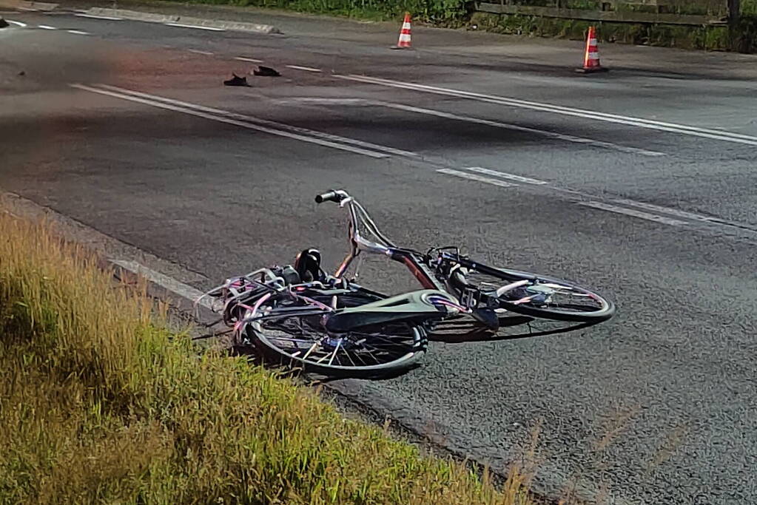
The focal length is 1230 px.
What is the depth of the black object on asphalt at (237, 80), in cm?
1778.1
